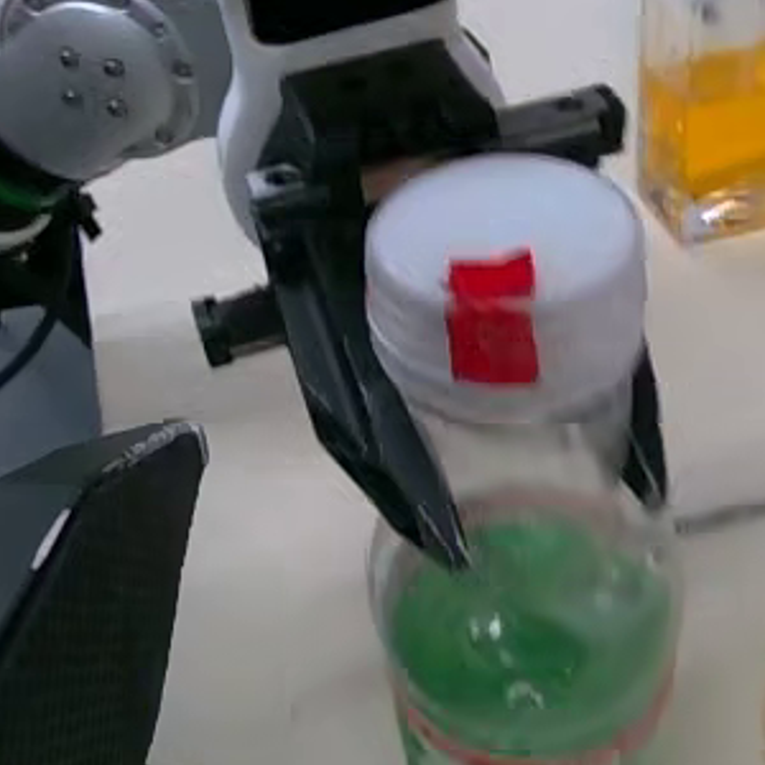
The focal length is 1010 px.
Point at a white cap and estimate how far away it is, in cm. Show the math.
Position in the image: (536, 337)
Endpoints: (368, 288), (643, 288)
Size in the image = 643 - 368 = 275 px
Real size ≈ 3.5 cm
Depth = focal length × real size / size in the image = 1010 × 3.5 / 275 = 12.9 cm
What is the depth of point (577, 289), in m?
0.119
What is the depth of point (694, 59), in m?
0.408
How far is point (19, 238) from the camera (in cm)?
32.1
